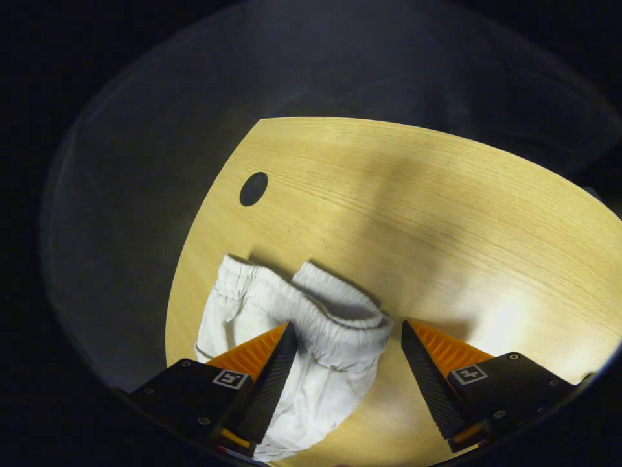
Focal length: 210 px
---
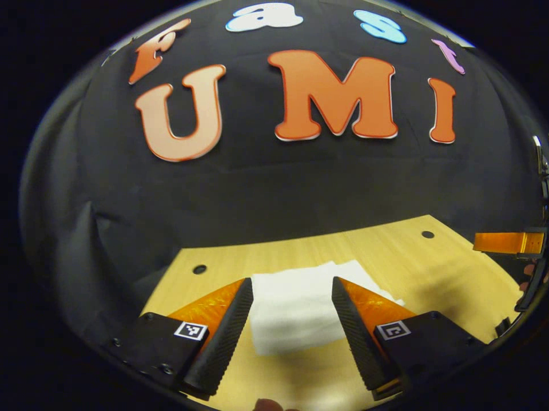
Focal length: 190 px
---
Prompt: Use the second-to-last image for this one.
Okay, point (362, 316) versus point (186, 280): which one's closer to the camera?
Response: point (362, 316)

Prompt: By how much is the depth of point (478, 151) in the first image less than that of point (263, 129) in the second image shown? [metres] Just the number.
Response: 0.251

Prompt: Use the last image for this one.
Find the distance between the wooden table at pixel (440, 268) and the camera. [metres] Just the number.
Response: 0.357

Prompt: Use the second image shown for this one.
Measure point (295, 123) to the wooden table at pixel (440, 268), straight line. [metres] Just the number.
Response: 0.641

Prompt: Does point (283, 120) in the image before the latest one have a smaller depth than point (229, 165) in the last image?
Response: Yes.

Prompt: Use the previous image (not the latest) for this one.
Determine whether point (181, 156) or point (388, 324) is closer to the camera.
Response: point (388, 324)

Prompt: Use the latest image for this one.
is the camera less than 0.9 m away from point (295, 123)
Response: Yes.

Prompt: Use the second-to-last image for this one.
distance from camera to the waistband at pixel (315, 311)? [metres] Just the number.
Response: 0.144

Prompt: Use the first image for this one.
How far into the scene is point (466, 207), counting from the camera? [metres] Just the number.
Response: 0.137

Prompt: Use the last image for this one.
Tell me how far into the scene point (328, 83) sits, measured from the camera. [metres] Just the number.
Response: 0.318

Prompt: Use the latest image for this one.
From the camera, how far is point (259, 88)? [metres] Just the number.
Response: 0.333

